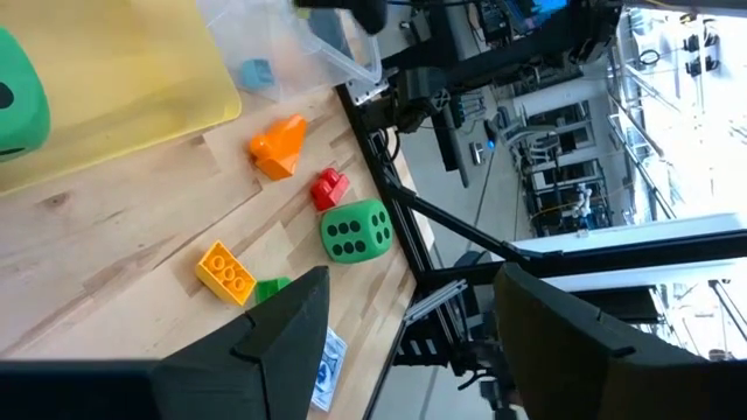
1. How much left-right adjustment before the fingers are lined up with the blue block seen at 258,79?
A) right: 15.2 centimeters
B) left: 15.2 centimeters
B
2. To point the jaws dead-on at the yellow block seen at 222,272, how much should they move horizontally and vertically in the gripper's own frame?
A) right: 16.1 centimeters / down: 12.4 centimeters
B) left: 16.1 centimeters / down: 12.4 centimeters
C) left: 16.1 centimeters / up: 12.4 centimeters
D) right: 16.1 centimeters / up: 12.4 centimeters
B
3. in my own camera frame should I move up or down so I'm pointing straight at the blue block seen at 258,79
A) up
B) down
A
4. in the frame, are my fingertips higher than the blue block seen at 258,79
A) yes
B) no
B
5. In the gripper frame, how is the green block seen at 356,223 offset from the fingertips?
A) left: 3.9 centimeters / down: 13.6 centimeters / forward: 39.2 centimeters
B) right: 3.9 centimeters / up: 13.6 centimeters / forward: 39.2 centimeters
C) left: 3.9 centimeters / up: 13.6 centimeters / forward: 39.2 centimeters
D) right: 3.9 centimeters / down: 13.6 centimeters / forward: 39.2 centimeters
A
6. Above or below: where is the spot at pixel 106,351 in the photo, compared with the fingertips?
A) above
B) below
B
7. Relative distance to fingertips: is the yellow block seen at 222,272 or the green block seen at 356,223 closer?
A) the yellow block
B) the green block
A
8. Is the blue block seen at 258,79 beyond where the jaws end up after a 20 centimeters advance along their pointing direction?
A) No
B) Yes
B
